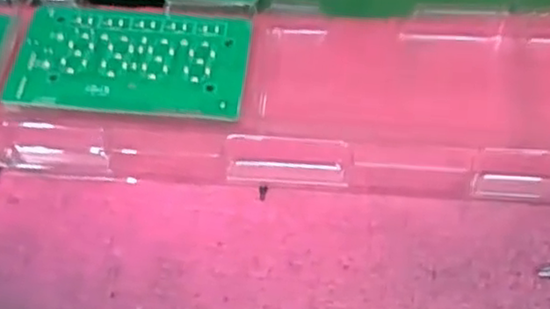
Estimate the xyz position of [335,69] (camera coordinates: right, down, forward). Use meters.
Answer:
(0.027, -0.039, 0.321)

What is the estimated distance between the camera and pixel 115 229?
0.28 metres

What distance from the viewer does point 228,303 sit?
0.27 meters

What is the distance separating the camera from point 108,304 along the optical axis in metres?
0.27

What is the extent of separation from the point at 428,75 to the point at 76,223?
6.64 inches

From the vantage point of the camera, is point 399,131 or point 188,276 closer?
point 188,276

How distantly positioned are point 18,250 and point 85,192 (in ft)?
0.12

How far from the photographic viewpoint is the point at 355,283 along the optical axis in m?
0.27

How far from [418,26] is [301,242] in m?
0.12

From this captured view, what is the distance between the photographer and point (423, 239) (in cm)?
27.7

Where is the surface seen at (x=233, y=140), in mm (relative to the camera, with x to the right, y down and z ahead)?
(-18, -6, 297)

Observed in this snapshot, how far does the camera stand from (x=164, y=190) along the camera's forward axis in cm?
29.1

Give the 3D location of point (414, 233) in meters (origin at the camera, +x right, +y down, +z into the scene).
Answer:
(0.055, 0.031, 0.278)

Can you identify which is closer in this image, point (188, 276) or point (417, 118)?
point (188, 276)

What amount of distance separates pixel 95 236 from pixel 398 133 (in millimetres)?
136

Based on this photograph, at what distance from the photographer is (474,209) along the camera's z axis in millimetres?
281

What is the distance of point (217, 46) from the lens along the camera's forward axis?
321 mm

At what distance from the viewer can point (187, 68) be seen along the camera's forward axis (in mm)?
312

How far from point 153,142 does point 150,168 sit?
0.01 m

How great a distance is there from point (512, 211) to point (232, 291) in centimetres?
11.6
